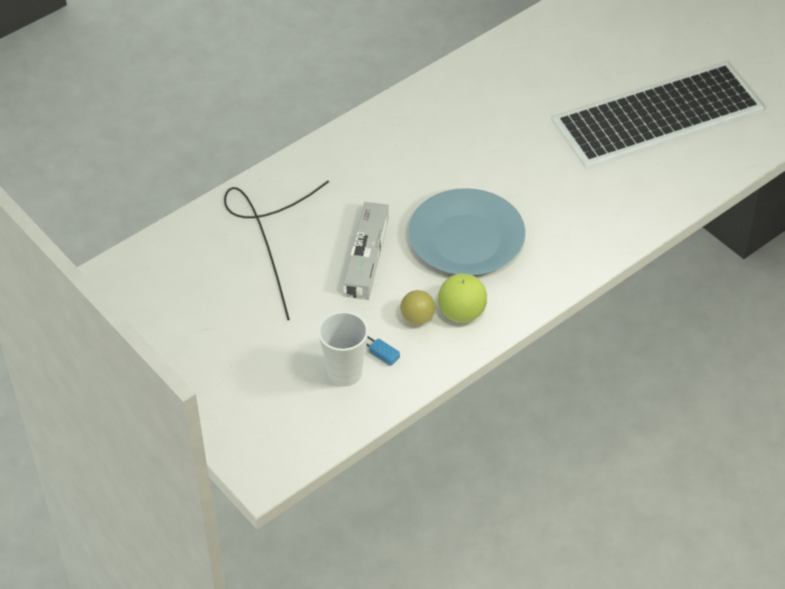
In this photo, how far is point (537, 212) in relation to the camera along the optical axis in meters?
2.986

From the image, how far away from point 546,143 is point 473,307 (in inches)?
17.56

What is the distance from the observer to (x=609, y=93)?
3175mm

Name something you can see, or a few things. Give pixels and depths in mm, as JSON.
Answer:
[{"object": "plate", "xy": [467, 231], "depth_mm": 2954}, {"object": "plug", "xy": [383, 351], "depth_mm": 2773}]

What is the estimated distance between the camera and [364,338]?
2.675 meters

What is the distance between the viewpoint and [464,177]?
9.977ft

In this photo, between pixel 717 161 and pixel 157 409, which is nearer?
pixel 157 409

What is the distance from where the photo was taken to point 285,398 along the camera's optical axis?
273.6 centimetres

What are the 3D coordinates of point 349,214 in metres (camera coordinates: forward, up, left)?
(2.987, 0.137, 0.074)

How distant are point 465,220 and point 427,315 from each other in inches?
9.70

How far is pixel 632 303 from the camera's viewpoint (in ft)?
13.117

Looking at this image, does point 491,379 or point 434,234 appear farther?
point 491,379

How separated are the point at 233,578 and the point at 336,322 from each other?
1.006 metres

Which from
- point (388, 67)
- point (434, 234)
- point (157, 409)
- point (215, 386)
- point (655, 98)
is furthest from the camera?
point (388, 67)

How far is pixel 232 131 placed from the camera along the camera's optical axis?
4366mm

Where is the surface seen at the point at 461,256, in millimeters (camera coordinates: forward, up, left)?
(2918, 63, -116)

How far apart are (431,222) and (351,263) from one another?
17.8 centimetres

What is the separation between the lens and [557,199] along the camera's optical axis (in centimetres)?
300.5
